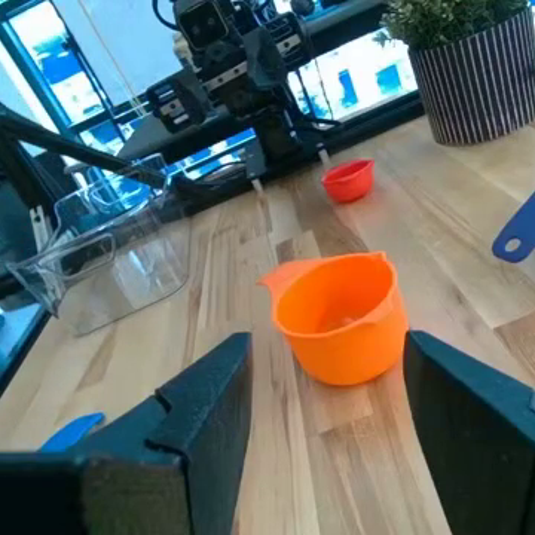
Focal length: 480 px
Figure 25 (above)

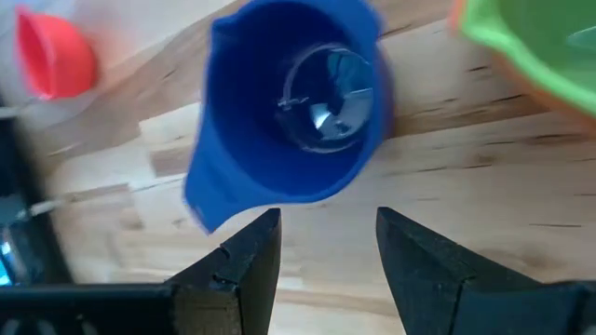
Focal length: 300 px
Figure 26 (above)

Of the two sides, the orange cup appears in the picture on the left.
